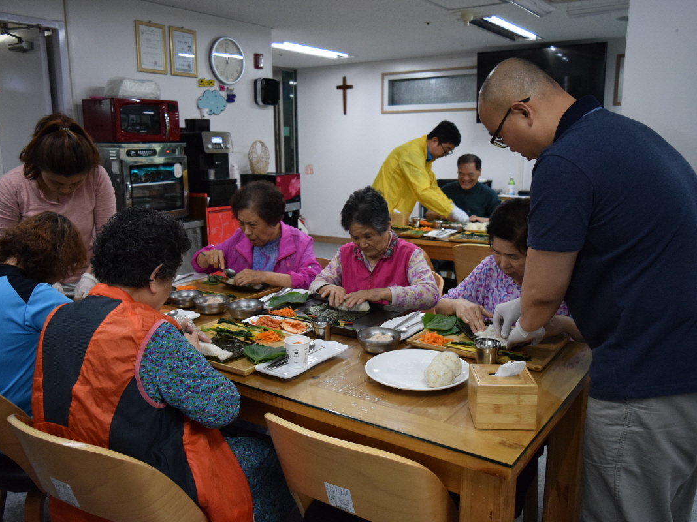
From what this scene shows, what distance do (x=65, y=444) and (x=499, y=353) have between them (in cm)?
120

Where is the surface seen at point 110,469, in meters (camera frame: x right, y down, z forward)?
(-0.49, 0.43, 1.12)

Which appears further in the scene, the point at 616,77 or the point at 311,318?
the point at 616,77

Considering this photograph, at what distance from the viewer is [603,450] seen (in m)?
1.36

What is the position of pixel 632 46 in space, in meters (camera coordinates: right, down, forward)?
(1.27, -0.96, 2.49)

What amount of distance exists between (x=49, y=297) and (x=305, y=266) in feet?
4.49

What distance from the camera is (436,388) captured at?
146cm

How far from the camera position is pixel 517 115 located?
1.44 metres

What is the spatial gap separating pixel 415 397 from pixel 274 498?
50cm

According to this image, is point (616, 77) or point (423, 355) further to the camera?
point (616, 77)

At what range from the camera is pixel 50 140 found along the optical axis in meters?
2.34

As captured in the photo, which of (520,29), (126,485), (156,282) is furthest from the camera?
(520,29)

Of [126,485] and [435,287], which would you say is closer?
[126,485]

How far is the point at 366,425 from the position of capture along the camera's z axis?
1.32 m

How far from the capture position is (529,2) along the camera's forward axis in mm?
4565

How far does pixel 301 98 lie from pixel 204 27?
351 cm

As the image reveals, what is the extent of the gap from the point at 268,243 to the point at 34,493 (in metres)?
1.54

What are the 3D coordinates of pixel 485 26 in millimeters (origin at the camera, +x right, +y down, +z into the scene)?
(1360, -2331, 5500)

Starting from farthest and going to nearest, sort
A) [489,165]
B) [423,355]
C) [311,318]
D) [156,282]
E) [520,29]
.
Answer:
1. [489,165]
2. [520,29]
3. [311,318]
4. [423,355]
5. [156,282]

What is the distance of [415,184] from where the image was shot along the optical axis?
4.76 metres

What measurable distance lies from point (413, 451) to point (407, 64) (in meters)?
7.18

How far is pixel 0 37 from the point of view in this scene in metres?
4.26

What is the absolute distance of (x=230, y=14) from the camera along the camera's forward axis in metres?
5.16
